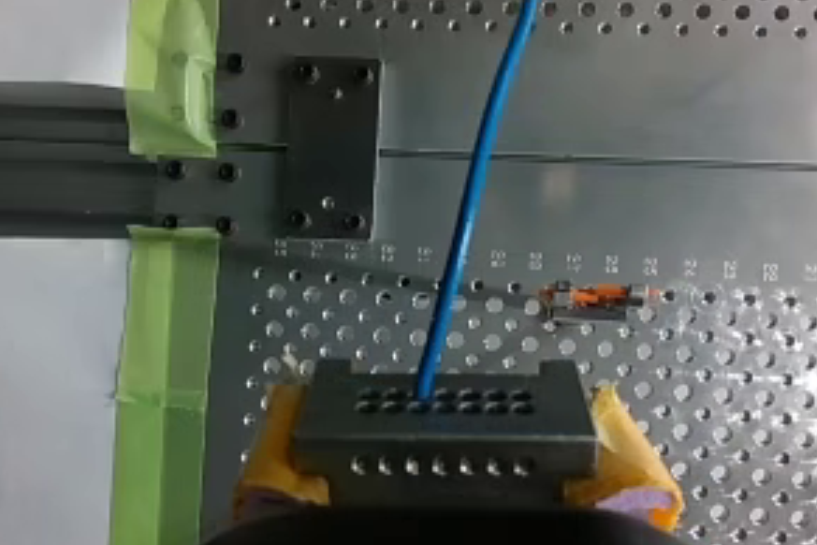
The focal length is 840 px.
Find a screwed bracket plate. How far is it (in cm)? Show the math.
Location: (327, 175)
Edge pixels: (325, 236), (335, 59)
Span in the image = sqrt((335 - 325)**2 + (236 - 59)**2) = 177 px
Physical span ~ 9.6 cm
Depth = focal length * physical span / span in the image = 840 * 9.6 / 177 = 45.6 cm
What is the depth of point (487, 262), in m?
0.453
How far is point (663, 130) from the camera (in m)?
0.447
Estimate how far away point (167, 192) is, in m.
0.471
